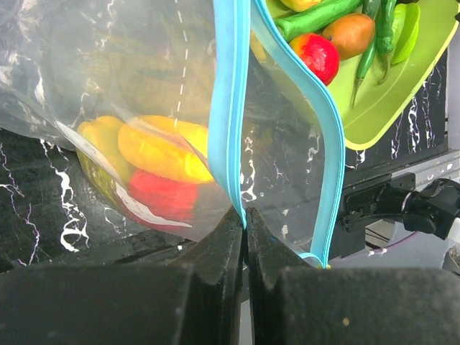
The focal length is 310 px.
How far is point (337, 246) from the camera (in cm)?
55.3
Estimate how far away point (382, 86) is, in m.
0.517
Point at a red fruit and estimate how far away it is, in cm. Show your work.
Position in the image: (312, 47)
Edge pixels: (299, 35), (337, 72)
Apparent span = sqrt((337 - 299)^2 + (72 - 35)^2) = 53 px
Actual span ≈ 6.6 cm
Distance = focal length * actual span / apparent span = 310 * 6.6 / 53 = 38.6 cm
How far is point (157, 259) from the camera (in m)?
0.389
